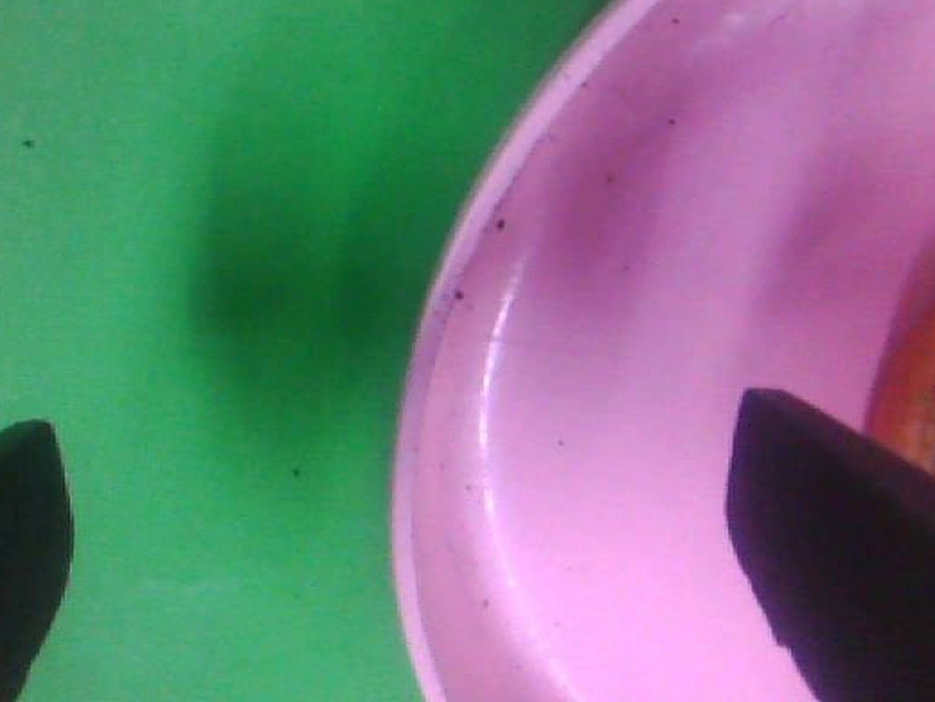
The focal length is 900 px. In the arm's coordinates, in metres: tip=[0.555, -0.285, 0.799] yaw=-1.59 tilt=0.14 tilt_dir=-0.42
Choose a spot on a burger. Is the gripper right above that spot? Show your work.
Burger: pixel (925, 387)
Spot straight below the gripper: (363, 372)
Gap right in the picture ≈ 0.095 m
Gap up in the picture ≈ -0.001 m
Picture right, in the arm's axes = (cos(yaw), sin(yaw)) = (cos(-1.59), sin(-1.59)) = (-0.019, -1.000)
Picture up, in the arm's axes = (-sin(yaw), cos(yaw)) = (1.000, -0.019)
Move = gap right · picture right + gap up · picture up = 0.095 · (-0.019, -1.000) + (-0.001) · (1.000, -0.019) = (-0.003, -0.095) m
New position = tip + move = (0.555, -0.285) + (-0.003, -0.095) = (0.552, -0.380) m
Length of the move = √((-0.003)² + (-0.095)²) = 0.095 m
Lined up (within 0.02 m)? 0.095 ≥ 0.02, so no
